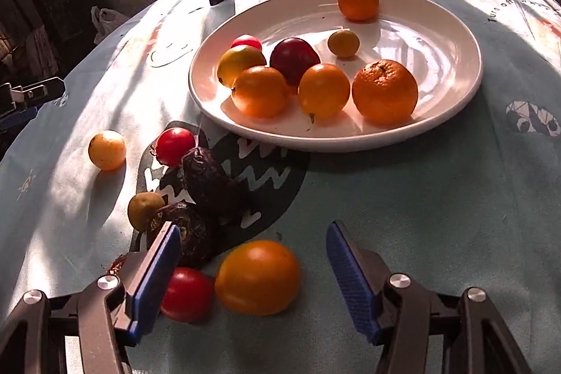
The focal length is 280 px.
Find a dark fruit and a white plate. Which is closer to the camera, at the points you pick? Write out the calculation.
Dark fruit: pixel (209, 184), depth: about 14.9 cm
White plate: pixel (441, 58), depth: about 19.6 cm
Depths: 14.9 < 19.6
Closer to the camera: dark fruit
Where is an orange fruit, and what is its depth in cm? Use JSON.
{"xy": [257, 277], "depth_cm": 11.2}
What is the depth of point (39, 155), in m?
0.321
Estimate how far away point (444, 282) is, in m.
0.105
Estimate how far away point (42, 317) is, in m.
0.051
